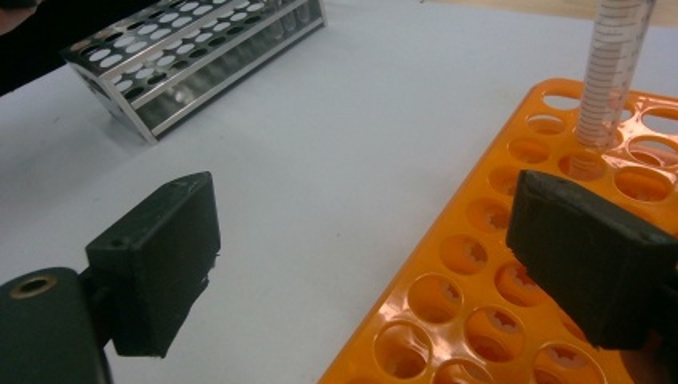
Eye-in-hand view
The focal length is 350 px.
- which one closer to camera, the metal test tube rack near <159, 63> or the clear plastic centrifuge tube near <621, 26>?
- The clear plastic centrifuge tube is the nearer one.
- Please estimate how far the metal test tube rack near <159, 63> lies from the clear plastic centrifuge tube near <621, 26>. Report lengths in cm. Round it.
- They're about 33 cm apart.
